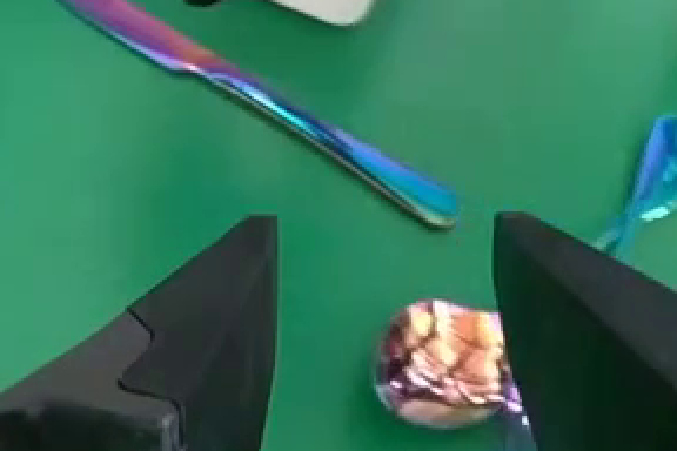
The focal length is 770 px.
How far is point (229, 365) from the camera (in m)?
0.07
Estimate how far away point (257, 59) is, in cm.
35.3
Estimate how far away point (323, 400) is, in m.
0.26
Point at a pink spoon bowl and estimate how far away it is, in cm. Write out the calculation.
Position in the image: (445, 362)
Edge pixels: (426, 302), (454, 428)
Size in the image = sqrt((454 - 426)^2 + (428 - 302)^2) = 129 px
Actual size: about 4.1 cm
Distance = focal length * actual size / size in the image = 770 * 4.1 / 129 = 24.5 cm
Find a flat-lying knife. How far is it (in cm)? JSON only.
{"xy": [245, 78], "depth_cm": 34.2}
